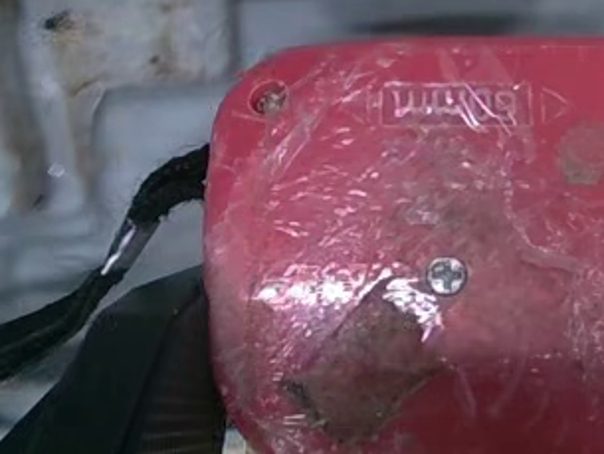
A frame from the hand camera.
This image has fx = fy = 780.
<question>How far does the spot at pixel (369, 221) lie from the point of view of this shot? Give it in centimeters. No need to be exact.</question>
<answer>9</answer>
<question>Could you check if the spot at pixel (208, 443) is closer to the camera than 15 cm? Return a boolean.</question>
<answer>True</answer>
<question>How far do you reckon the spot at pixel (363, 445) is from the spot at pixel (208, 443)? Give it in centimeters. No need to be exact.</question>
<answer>2</answer>
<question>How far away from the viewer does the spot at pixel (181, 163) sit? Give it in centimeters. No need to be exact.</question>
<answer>11</answer>
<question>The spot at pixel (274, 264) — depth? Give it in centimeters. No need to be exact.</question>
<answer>9</answer>
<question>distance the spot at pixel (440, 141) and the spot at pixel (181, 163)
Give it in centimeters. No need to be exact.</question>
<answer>4</answer>
